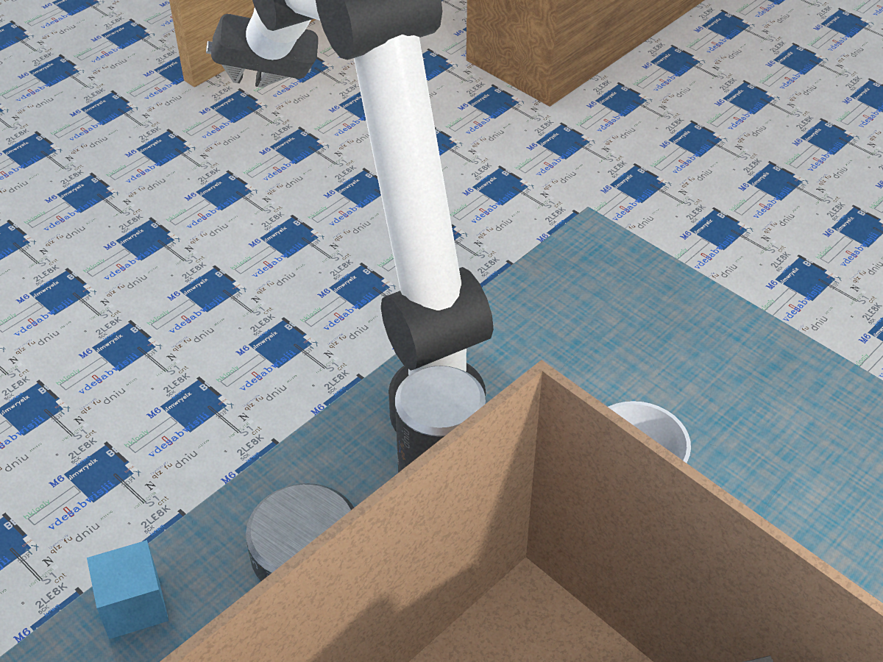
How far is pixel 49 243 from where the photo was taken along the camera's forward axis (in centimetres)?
210.5

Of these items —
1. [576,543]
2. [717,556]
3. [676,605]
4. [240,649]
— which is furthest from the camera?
[576,543]

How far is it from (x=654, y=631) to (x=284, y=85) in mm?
1736

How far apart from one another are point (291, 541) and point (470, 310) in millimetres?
218

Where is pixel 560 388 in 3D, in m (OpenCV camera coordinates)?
(0.075, 0.037, 0.791)

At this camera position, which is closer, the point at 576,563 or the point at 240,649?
the point at 240,649

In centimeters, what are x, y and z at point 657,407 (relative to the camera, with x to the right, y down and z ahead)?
(16.1, 5.7, 93.4)

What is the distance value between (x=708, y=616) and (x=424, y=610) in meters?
0.19

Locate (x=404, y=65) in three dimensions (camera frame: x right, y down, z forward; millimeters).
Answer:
(-25, -179, 843)

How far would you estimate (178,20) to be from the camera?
7.530ft

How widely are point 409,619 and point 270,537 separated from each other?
13.6 centimetres

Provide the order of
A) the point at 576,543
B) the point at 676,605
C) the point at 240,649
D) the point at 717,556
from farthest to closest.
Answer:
the point at 576,543 > the point at 676,605 > the point at 717,556 > the point at 240,649

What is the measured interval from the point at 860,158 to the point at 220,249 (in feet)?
3.77

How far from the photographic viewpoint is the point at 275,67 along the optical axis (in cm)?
114.0

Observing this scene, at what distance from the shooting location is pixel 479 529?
2.819 feet

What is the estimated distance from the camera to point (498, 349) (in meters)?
1.10

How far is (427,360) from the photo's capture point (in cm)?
94.6

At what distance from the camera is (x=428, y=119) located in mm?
872

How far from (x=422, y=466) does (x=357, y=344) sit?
3.975 ft

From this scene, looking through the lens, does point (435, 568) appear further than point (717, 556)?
Yes

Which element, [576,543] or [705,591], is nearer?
[705,591]

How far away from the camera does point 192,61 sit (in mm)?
2355

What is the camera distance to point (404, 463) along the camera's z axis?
93.6 centimetres
